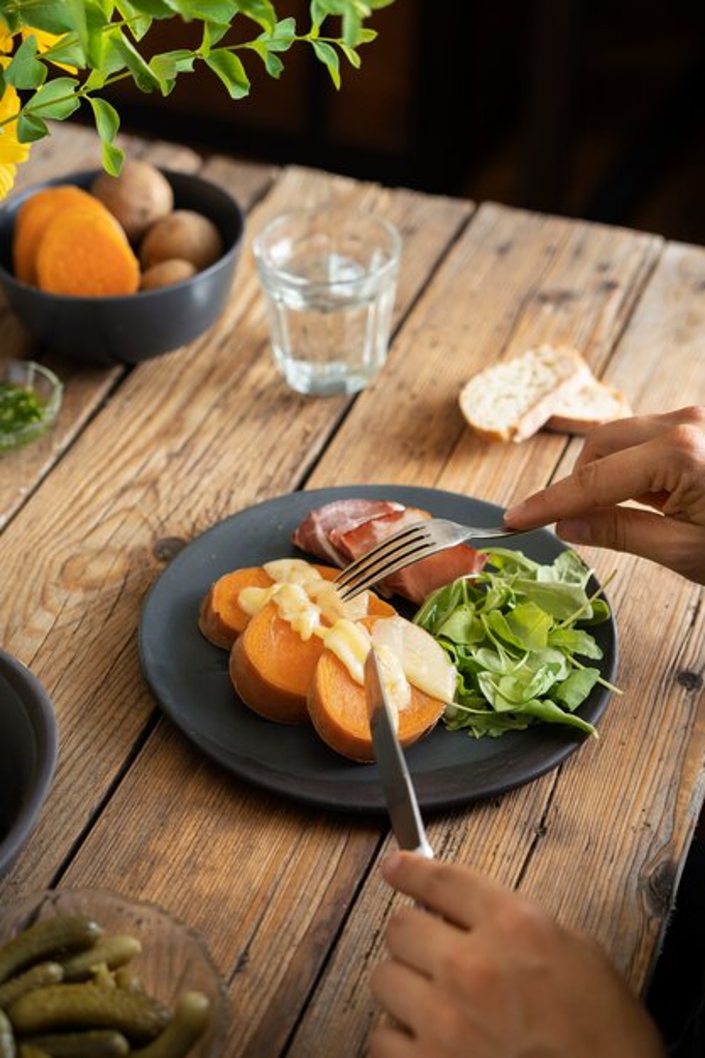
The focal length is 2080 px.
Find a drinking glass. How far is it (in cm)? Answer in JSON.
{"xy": [328, 296], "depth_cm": 141.2}
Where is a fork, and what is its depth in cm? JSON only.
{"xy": [409, 551], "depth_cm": 119.8}
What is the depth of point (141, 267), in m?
1.472
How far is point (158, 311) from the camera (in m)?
1.414
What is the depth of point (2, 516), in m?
1.325
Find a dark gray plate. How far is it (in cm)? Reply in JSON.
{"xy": [298, 746], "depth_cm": 113.9}
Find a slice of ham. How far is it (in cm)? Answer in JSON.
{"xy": [374, 528], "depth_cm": 123.5}
